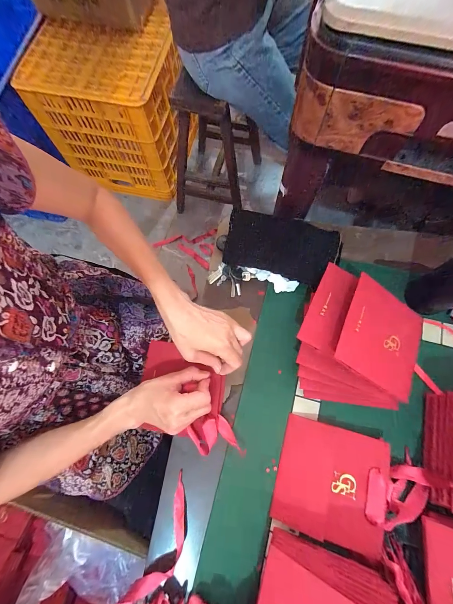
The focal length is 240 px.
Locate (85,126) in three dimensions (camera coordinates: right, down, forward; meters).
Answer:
(-0.493, -0.604, 0.878)

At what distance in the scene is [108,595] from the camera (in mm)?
430

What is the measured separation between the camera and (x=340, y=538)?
0.970 feet

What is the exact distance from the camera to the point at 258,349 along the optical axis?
421 millimetres

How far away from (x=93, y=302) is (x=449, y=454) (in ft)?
1.869

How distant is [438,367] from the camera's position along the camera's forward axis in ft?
1.272

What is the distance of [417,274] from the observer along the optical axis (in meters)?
0.426

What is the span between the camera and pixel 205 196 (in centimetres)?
100.1

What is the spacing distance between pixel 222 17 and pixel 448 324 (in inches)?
34.85

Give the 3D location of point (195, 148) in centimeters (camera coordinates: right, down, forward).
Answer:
(-14.7, -71.9, 119.1)

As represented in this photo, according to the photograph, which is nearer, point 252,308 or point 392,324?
point 392,324

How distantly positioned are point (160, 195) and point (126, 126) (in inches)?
10.88

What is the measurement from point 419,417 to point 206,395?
0.325 meters

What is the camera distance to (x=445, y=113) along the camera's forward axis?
10.56 inches

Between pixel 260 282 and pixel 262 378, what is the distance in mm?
170

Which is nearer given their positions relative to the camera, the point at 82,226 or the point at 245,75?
the point at 245,75

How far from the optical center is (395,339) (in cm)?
35.6

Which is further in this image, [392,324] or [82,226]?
[82,226]

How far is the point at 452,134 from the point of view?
0.282 meters

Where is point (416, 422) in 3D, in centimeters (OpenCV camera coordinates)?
(28.7, 18.4, 35.8)

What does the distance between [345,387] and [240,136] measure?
1.091 metres

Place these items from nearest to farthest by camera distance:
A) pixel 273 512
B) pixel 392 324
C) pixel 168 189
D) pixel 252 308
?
pixel 273 512, pixel 392 324, pixel 252 308, pixel 168 189

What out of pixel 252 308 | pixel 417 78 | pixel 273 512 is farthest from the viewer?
pixel 252 308
